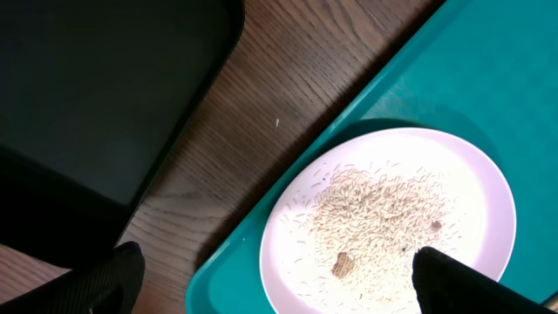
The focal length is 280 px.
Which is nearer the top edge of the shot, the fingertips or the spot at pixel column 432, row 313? The fingertips
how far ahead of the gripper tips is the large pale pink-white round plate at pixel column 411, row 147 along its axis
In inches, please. About 4.0in
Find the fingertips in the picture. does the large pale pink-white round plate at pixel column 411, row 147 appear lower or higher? Higher
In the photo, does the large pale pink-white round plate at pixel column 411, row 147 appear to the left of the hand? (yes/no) No
